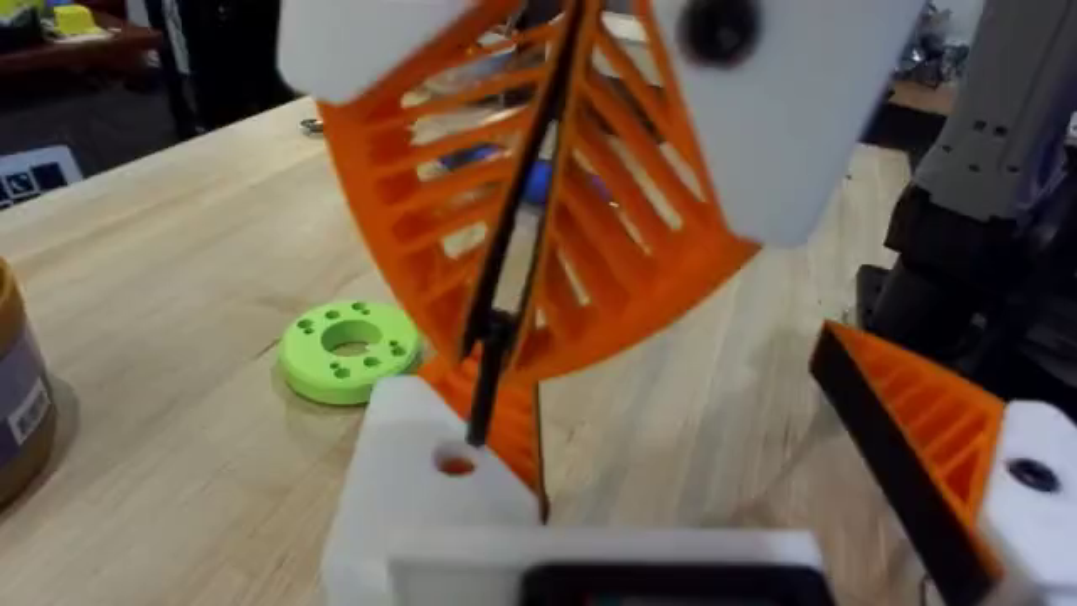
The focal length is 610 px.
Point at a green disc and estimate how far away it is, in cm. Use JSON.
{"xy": [349, 344], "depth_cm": 42.0}
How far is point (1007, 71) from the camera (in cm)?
34.6
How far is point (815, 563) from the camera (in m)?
0.100
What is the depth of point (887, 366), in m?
0.177
